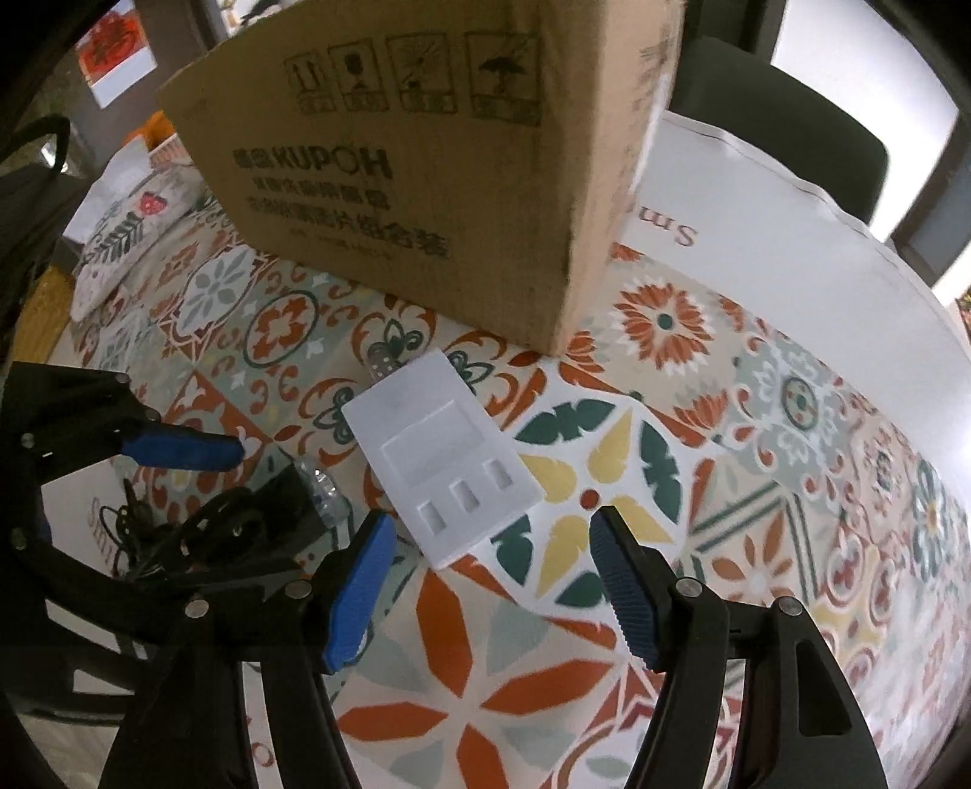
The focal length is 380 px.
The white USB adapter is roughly forty-eight millimetres across.
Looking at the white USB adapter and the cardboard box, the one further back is the white USB adapter.
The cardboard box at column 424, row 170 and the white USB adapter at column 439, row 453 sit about ninety-six millimetres from each other.
